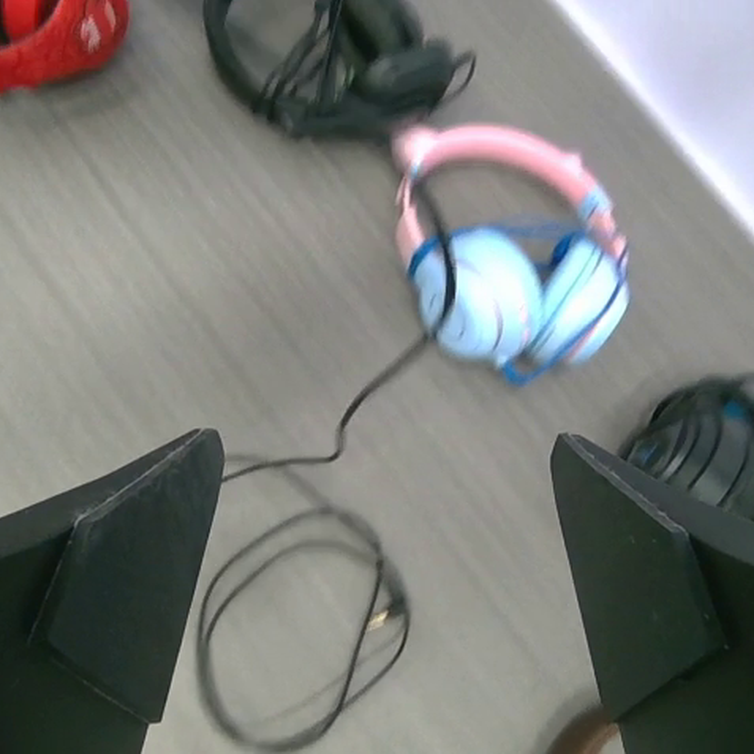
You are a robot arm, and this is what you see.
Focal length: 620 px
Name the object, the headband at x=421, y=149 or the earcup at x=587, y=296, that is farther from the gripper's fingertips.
The headband.
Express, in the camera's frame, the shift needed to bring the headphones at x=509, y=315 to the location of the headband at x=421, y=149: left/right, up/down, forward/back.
Left 5.3 cm, up 13.2 cm and forward 7.3 cm.
